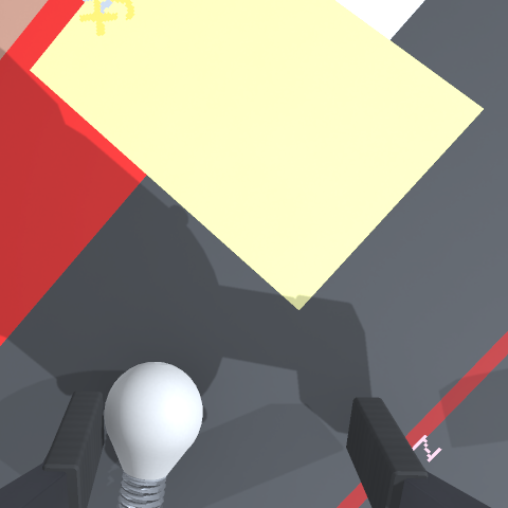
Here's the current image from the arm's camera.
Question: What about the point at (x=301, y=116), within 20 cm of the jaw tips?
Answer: Yes.

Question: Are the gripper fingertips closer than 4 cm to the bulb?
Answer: Yes.

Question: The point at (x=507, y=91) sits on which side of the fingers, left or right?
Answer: right

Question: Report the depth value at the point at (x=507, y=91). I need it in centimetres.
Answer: 12.7

